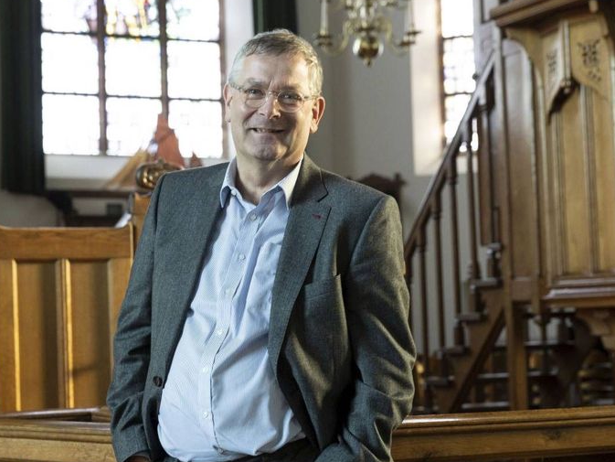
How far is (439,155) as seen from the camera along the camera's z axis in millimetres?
13172

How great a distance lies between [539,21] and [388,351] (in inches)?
160

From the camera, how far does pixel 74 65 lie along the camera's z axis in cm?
1324

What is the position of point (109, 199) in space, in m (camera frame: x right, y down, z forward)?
(-1.94, -0.30, 12.42)

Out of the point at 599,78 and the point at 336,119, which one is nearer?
the point at 599,78

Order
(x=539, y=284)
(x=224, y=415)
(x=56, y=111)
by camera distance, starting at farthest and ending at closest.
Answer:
(x=56, y=111) → (x=539, y=284) → (x=224, y=415)

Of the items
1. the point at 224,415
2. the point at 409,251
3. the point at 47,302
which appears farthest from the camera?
the point at 409,251

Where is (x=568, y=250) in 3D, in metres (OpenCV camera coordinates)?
(1.23, 0.09, 5.96)

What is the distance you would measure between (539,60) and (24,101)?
713 centimetres

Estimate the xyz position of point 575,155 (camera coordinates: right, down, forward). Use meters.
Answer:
(1.27, -0.36, 6.00)

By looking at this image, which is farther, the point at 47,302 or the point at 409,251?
the point at 409,251

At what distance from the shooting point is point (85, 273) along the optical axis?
4.99 meters

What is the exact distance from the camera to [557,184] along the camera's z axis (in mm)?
6061

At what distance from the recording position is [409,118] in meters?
13.2

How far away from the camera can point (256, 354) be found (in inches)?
85.9

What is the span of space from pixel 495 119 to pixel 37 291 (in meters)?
3.25

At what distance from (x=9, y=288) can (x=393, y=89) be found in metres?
9.02

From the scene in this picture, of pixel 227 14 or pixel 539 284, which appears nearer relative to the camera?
pixel 539 284

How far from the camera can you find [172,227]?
2.38 metres

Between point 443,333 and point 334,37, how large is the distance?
640 centimetres

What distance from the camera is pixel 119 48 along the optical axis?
13566mm

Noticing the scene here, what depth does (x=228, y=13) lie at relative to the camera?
13946 mm

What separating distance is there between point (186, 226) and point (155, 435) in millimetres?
385
